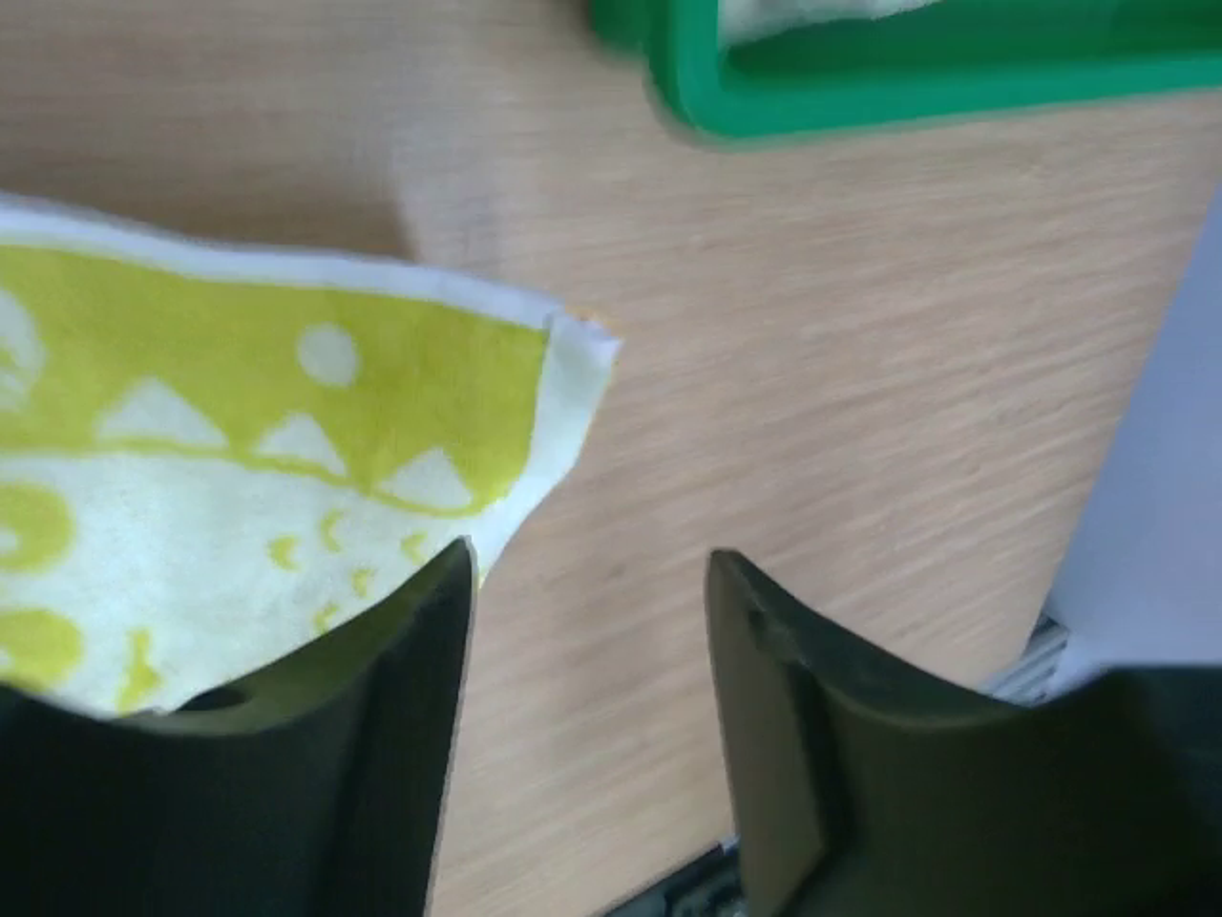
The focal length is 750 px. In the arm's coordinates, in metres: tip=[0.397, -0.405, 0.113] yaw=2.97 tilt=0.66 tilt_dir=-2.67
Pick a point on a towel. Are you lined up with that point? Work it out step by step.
Towel: at (249, 434)
Spot straight below the gripper: (445, 411)
Error right in the picture: about -0.049 m
Error up in the picture: about 0.001 m
Picture right, in the arm's axes = (cos(yaw), sin(yaw)) = (cos(2.97), sin(2.97)) = (-0.985, 0.171)
Picture up, in the arm's axes = (-sin(yaw), cos(yaw)) = (-0.171, -0.985)
Move = error right * picture right + error up * picture up = -0.049 * (-0.985, 0.171) + 0.001 * (-0.171, -0.985) = (0.048, -0.009) m
Goal = tip + move = (0.397, -0.405) + (0.048, -0.009) = (0.445, -0.414) m
Length of the move = sqrt(0.048^2 + (-0.009)^2) = 0.049 m
Lined up (within 0.02 m)? 0.049 >= 0.02, so no
